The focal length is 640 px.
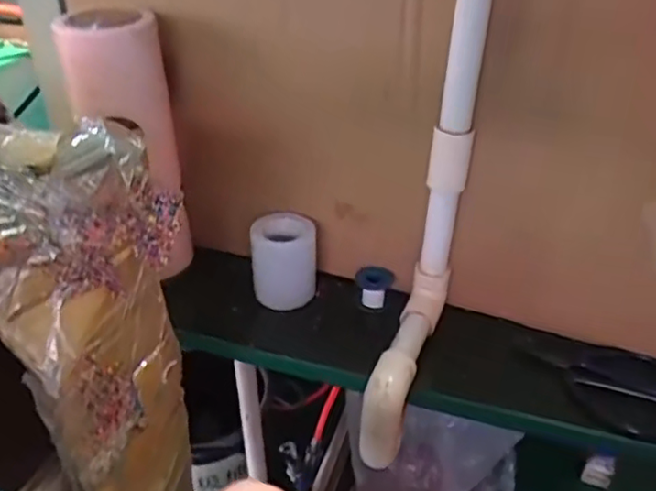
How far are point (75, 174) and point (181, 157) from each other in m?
0.225

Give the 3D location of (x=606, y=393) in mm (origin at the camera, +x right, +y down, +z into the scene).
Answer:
(189, 100, 433)

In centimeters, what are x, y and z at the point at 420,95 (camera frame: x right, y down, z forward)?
(6.4, -10.5, 44.6)

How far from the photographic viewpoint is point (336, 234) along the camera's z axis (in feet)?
1.687

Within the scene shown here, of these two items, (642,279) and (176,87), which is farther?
(176,87)

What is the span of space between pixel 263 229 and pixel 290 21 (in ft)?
0.500

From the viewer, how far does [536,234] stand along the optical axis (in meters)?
0.439

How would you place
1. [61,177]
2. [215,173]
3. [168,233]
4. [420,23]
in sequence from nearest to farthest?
[61,177], [168,233], [420,23], [215,173]

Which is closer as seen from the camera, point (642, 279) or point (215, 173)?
point (642, 279)

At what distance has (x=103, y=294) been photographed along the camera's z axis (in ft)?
1.002

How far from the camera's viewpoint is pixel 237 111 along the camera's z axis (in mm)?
481

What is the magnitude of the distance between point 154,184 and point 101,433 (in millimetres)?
125

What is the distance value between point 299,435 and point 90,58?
649 millimetres

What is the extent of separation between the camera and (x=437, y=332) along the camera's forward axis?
0.486 m

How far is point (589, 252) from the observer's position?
16.99 inches

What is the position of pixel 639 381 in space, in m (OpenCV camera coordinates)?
(0.215, 0.094, 0.441)

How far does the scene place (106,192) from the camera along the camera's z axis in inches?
11.38

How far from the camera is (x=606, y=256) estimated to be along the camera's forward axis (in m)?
0.428

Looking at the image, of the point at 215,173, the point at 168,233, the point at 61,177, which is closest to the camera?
the point at 61,177

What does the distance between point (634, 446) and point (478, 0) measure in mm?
292

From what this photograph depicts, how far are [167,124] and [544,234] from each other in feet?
0.928

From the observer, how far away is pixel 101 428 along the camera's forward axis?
31.4 cm
